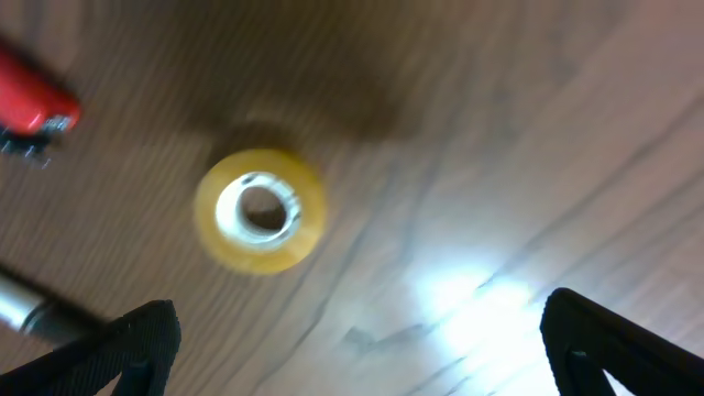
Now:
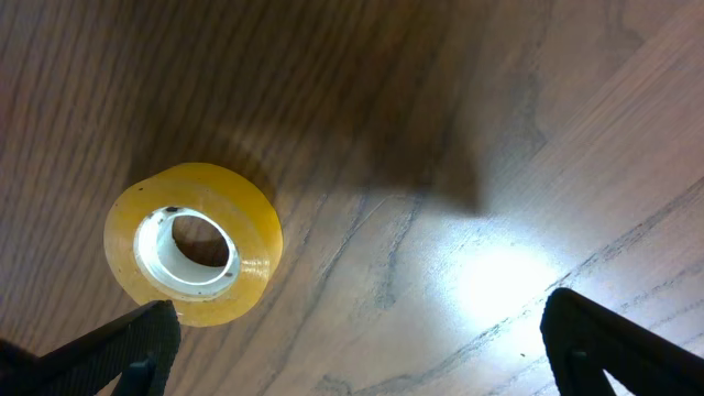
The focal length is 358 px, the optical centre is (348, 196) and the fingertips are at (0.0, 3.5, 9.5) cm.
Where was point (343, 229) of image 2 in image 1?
[371, 202]
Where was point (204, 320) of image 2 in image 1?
[263, 269]
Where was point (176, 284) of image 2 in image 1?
[244, 241]
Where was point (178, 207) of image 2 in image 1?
[252, 178]
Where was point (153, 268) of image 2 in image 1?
[227, 230]
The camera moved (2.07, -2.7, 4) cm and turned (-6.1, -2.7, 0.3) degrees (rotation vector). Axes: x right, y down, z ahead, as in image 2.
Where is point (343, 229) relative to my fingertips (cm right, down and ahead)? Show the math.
Same point in image 1: (371, 202)
Lens distortion: small
Without the rotation = (371, 202) rotated by (6.1, 2.7, -0.3) degrees = (388, 164)
Parallax in y = 164 - 229 = -65 px
Pixels from centre = 164 - 196 = -32 px
Depth = (focal length * move down - pixels from centre * move ahead) / parallax = (358 * (-2.7) - (-32) * 4) / (-65) = (-966.6 - (-128)) / (-65) = -838.6 / (-65) = 12.9 cm
Right of the camera = (x - centre x) * depth / focal length = (343 - 348) * 12.9 / 358 = -0.2 cm
Down from the camera = (y - centre y) * depth / focal length = (229 - 196) * 12.9 / 358 = 1.2 cm
From the fingertips = (right, down, depth) - fingertips = (-0.2, 1.2, 12.9) - (0.0, 3.5, 9.5) = (-0.2, -2.3, 3.4) cm
If I closed now, would that point be between the fingertips? no
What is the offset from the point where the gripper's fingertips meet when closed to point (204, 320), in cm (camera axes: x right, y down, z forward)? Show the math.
Same point in image 1: (263, 269)
Lens distortion: small
Without the rotation = (263, 269) rotated by (6.1, 2.7, -0.3) degrees = (282, 230)
Parallax in y = 230 - 320 = -90 px
Pixels from centre = 230 - 196 = 34 px
Depth = (focal length * move down - pixels from centre * move ahead) / parallax = (358 * (-2.7) - 34 * 4) / (-90) = (-966.6 - 136) / (-90) = -1102.6 / (-90) = 12.3 cm
Right of the camera = (x - centre x) * depth / focal length = (204 - 348) * 12.3 / 358 = -4.9 cm
Down from the camera = (y - centre y) * depth / focal length = (320 - 196) * 12.3 / 358 = 4.3 cm
From the fingertips = (right, down, depth) - fingertips = (-4.9, 4.3, 12.3) - (0.0, 3.5, 9.5) = (-4.9, 0.8, 2.8) cm
If I closed now, would that point be between the fingertips? no
